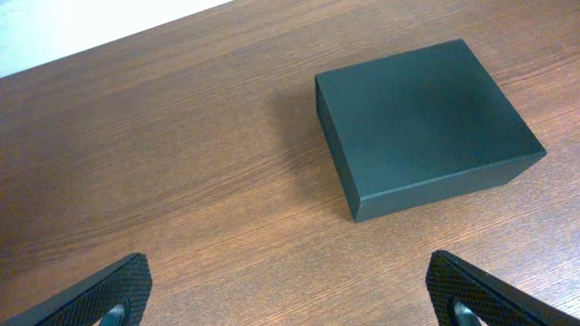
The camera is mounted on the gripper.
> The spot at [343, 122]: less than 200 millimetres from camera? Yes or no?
no
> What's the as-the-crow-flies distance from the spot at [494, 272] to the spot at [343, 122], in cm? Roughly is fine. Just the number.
24
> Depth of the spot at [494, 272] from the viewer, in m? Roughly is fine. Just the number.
0.33
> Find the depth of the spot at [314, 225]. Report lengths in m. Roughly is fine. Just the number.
0.38
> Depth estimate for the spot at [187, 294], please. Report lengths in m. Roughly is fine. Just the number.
0.36
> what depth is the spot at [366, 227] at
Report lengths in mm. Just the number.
371
